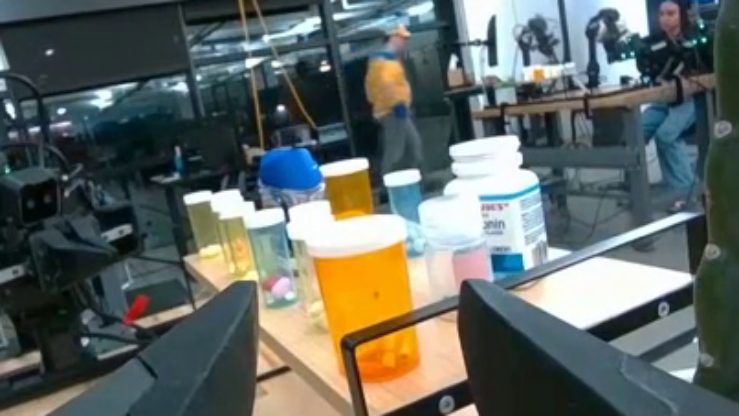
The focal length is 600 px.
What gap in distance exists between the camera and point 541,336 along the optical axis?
0.276ft

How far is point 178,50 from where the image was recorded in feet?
15.43

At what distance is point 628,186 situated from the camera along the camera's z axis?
3453mm

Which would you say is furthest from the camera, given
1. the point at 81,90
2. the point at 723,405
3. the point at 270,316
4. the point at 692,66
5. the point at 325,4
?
the point at 325,4

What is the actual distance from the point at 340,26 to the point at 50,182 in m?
4.86

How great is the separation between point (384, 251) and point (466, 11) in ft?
17.43

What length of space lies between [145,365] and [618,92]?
11.883ft

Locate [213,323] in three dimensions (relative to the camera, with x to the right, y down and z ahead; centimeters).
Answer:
(-2.2, 1.7, 8.4)

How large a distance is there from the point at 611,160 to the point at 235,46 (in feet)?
9.88

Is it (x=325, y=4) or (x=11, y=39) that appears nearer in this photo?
(x=11, y=39)

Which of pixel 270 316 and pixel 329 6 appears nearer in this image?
pixel 270 316

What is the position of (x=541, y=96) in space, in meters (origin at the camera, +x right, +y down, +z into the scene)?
(1.037, -0.681, 3.749)

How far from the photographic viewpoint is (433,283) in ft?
1.17

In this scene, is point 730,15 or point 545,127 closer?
point 730,15

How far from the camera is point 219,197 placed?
536 millimetres

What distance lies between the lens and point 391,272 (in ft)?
0.85

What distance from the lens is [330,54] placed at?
5126 millimetres

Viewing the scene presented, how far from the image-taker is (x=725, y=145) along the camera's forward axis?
0.477 ft

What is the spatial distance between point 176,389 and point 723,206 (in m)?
0.14

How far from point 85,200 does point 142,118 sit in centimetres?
433.7

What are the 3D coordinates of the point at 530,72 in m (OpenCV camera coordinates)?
(0.966, -0.822, 3.726)

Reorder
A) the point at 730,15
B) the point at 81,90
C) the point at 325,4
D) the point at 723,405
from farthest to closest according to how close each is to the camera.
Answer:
1. the point at 325,4
2. the point at 81,90
3. the point at 730,15
4. the point at 723,405

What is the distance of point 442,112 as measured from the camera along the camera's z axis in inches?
218.15
